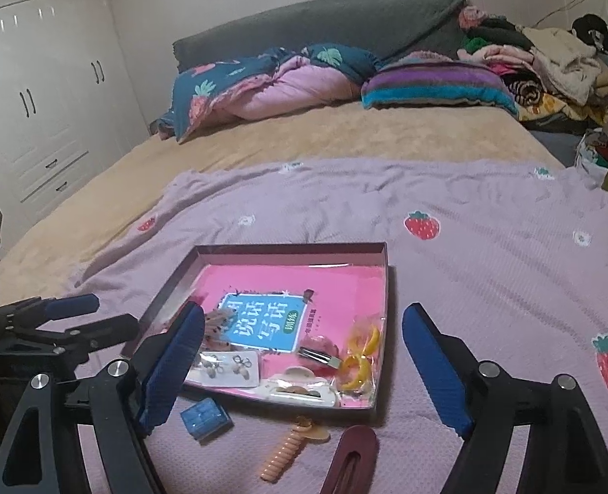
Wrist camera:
[request] How far into the scene is the maroon barrette located at (346, 479), counting from the camera, in cm?
[reply] 19.6
[request] Work out how much farther point (197, 159) lies from the camera than point (238, 182) does. In cm, please.
[reply] 32.0
[request] What is the direct line distance between the maroon barrette located at (346, 479) and point (380, 108), in cm?
[reply] 115.8
[request] Estimate how far from the lens point (120, 141) is. In cm, please.
[reply] 231.6
[request] Measure point (257, 196) to point (197, 159), straight line. In cm, please.
[reply] 53.3
[request] How far is point (543, 335) away from point (238, 182), in cm?
[reply] 67.4
